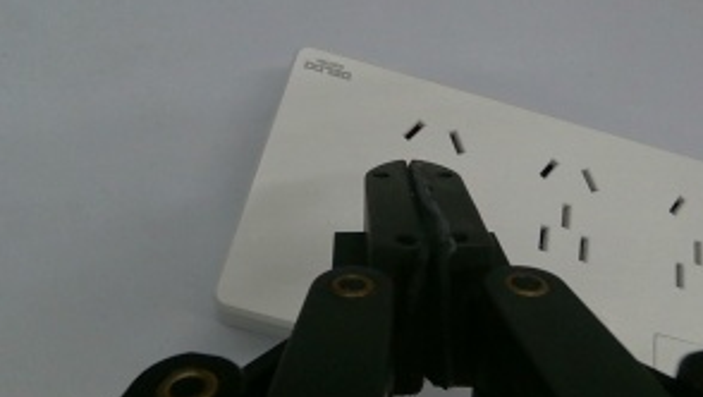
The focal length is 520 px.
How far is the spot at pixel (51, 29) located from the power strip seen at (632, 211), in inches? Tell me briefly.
It comes to 8.1 inches.
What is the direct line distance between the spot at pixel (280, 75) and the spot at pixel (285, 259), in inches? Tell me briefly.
Best guess: 3.2 inches.
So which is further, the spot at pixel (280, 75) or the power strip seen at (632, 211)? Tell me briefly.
The spot at pixel (280, 75).
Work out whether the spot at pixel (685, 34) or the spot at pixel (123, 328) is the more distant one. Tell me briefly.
It would be the spot at pixel (685, 34).
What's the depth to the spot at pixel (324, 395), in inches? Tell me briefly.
The depth is 2.2 inches.
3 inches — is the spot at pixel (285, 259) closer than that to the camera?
No
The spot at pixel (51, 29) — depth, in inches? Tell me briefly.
Its depth is about 7.4 inches.
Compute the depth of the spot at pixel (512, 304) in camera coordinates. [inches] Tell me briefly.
Depth: 2.7 inches.
